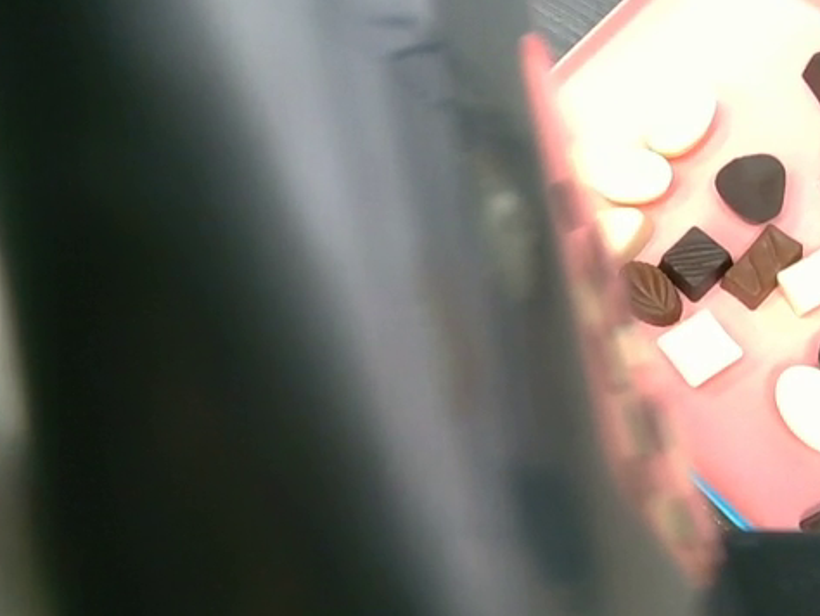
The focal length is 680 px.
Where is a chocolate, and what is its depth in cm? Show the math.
Position in the image: (751, 277)
Edge pixels: (737, 297), (788, 236)
Size in pixels = √((788 − 737)² + (297 − 236)²) = 80 px
Physical size ≈ 3.6 cm
Distance = focal length × physical size / size in pixels = 680 × 3.6 / 80 = 30.6 cm
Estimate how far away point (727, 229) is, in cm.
32.5
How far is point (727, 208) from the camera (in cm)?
32.8
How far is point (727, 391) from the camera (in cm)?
30.5
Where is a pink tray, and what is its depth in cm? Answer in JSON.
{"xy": [723, 12], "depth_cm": 35.8}
